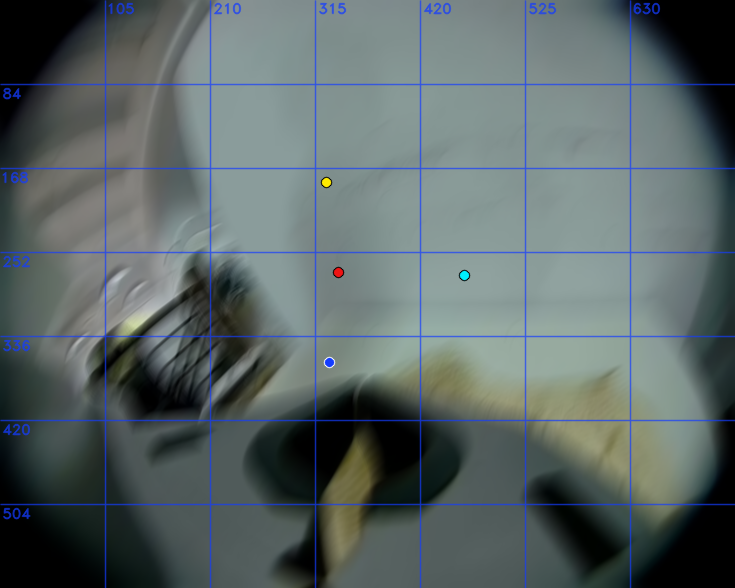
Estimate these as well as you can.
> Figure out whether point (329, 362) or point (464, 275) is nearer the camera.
Point (464, 275).
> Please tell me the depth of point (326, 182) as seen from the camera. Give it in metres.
0.301 meters.
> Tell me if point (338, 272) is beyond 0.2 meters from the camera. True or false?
True.
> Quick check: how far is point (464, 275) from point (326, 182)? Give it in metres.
0.315 meters.
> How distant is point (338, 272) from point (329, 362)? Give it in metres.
0.204 meters.
